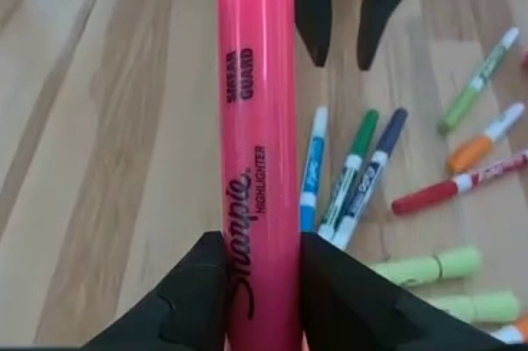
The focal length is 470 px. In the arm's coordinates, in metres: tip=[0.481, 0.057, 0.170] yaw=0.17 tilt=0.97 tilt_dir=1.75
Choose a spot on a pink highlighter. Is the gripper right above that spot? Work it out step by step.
Pink highlighter: at (257, 136)
Spot straight below the gripper: (261, 246)
Error right in the picture ≈ -0.002 m
Error up in the picture ≈ 0.014 m
Picture right, in the arm's axes = (cos(yaw), sin(yaw)) = (cos(0.17), sin(0.17)) = (0.986, 0.169)
Picture up, in the arm's axes = (-sin(yaw), cos(yaw)) = (-0.169, 0.986)
Move = error right × picture right + error up × picture up = -0.002 × (0.986, 0.169) + 0.014 × (-0.169, 0.986) = (-0.004, 0.013) m
Target = tip + move = (0.481, 0.057) + (-0.004, 0.013) = (0.477, 0.070) m
Distance to move = √((-0.004)² + 0.013²) = 0.014 m
Lined up (within 0.02 m)? 0.014 < 0.02, so yes
